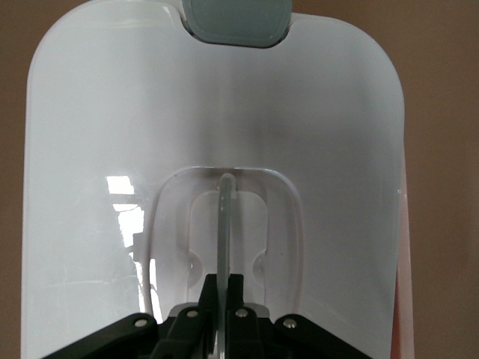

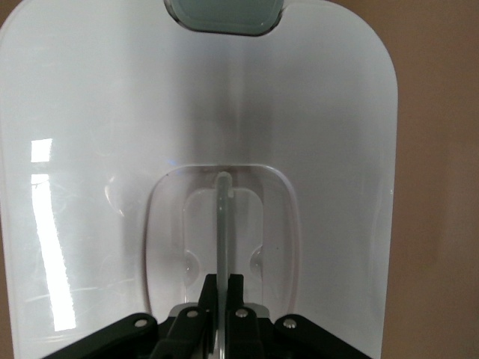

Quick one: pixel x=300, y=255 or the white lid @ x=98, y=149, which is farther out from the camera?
Pixel x=300, y=255
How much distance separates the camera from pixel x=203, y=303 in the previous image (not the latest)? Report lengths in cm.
Approximately 12.8 cm
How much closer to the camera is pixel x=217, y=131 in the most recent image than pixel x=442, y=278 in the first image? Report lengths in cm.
20.1 cm
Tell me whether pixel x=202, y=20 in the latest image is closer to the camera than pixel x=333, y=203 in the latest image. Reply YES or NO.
YES
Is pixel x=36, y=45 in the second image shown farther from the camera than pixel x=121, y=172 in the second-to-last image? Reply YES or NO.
NO
